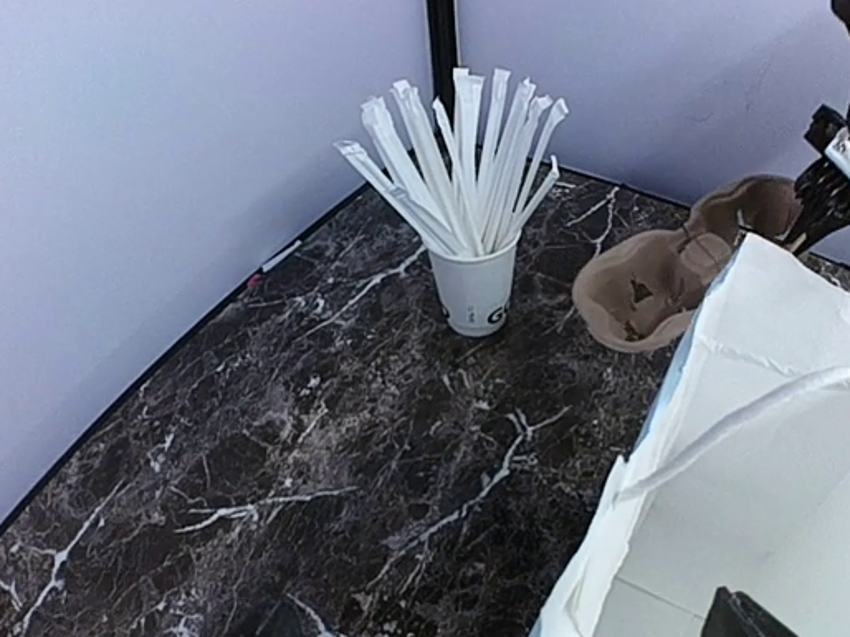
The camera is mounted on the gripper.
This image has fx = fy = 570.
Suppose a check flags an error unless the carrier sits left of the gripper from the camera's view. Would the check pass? No
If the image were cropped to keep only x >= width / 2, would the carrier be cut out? No
